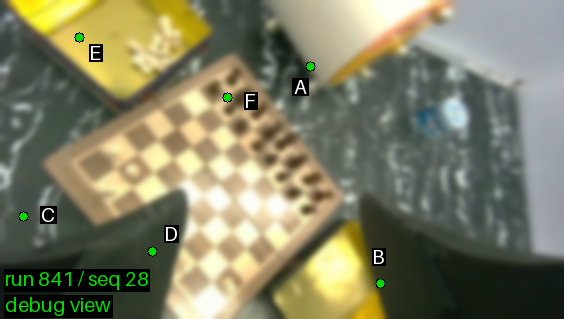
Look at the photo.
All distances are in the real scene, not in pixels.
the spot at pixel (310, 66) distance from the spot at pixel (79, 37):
31.8 centimetres
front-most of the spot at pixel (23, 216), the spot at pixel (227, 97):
the spot at pixel (23, 216)
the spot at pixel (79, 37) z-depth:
37.7 centimetres
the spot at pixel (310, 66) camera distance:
43.1 centimetres
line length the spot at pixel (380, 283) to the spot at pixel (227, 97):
35.4 centimetres
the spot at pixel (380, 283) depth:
11.8 centimetres
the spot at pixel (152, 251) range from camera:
10.7 centimetres
